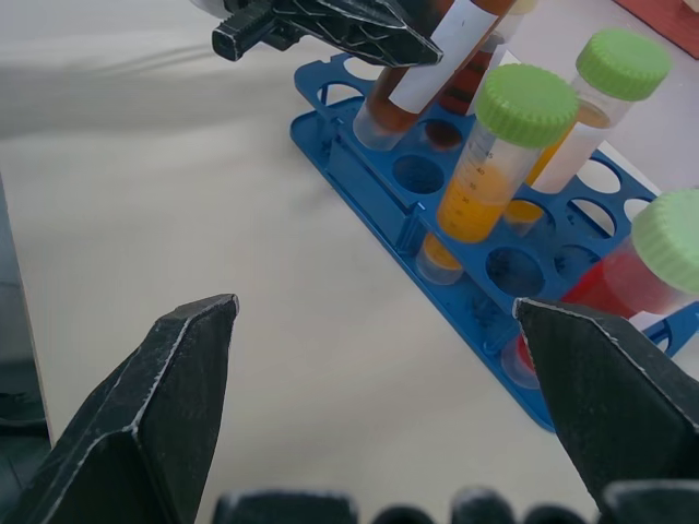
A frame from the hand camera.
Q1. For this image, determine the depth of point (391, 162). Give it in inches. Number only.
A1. 9.0

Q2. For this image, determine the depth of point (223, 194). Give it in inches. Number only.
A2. 10.2

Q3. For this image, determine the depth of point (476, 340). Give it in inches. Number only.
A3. 8.9

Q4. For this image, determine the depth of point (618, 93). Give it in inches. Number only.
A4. 7.0

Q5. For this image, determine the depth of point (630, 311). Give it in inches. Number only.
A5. 5.8

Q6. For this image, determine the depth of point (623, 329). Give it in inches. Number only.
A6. 2.9

